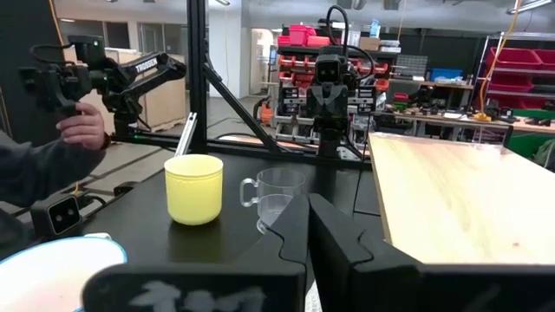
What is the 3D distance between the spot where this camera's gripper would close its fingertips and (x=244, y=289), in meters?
0.076

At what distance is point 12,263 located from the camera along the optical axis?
18.8 cm

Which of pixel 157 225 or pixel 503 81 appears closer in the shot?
pixel 157 225

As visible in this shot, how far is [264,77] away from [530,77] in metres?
3.259

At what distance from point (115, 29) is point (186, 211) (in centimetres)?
445.1

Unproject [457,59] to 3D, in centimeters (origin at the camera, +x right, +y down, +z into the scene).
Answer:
(218.1, -119.3, 338.3)

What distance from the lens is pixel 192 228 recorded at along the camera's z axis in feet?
1.399

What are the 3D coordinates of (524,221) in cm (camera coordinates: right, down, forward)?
(18.3, 4.8, 20.6)

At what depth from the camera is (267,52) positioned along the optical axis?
441.7 cm

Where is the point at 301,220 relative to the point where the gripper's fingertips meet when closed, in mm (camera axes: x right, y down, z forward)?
(-4, 0, -30)

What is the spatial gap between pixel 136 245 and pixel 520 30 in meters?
4.447

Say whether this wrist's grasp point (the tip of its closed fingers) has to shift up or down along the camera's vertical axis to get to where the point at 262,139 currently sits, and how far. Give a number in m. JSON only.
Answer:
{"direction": "up", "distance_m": 0.065}

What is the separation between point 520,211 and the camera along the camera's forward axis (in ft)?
0.728

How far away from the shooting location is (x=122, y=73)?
0.745 m

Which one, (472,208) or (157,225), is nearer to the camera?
(472,208)

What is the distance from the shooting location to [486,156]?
14.46 inches

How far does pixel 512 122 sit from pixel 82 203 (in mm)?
2575

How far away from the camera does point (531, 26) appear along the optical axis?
10.455 feet

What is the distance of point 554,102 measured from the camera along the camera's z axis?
94.59 inches

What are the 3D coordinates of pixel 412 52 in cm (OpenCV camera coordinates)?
(168.0, -131.9, 349.9)

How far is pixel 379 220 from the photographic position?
1.563 feet

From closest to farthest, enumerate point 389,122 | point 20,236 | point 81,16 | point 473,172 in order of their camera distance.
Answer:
1. point 473,172
2. point 20,236
3. point 389,122
4. point 81,16

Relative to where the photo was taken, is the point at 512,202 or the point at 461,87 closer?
the point at 512,202

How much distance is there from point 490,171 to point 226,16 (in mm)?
4561

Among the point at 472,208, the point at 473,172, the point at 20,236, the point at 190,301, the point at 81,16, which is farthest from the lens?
the point at 81,16

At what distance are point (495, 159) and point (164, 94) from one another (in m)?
4.292

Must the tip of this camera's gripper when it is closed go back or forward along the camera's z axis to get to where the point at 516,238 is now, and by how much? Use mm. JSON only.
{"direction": "forward", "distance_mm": 75}
